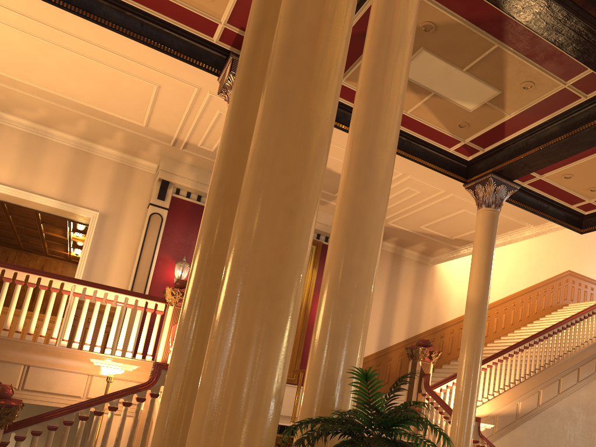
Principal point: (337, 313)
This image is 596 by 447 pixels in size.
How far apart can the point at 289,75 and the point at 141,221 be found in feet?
30.6

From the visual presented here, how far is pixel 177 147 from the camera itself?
32.3 ft

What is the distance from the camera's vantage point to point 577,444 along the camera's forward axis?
10.7 metres

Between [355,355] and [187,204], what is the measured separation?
879 cm

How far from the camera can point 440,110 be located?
23.5 ft

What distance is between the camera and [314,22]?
7.28 ft

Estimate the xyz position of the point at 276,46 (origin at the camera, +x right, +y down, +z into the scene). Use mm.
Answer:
(-293, -1198, 2266)

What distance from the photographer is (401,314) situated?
13442 millimetres

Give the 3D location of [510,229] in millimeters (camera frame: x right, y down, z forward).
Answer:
(3807, -1870, 11258)

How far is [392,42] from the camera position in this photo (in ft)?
11.4

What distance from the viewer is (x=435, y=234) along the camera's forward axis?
12274mm

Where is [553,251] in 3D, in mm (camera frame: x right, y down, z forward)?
(6957, -2009, 16411)

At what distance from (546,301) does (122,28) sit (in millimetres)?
13910

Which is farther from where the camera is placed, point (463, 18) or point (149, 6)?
point (149, 6)

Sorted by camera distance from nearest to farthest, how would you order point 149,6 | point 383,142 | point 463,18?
1. point 383,142
2. point 463,18
3. point 149,6

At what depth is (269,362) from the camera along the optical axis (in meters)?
1.99

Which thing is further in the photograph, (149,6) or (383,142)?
(149,6)

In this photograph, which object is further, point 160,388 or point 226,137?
point 160,388

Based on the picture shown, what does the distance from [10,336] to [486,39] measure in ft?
45.5

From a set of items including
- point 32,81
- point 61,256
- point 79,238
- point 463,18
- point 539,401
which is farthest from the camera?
point 61,256

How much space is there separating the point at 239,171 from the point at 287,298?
1171 mm

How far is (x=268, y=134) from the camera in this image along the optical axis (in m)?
2.14

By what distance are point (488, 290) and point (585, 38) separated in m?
3.75
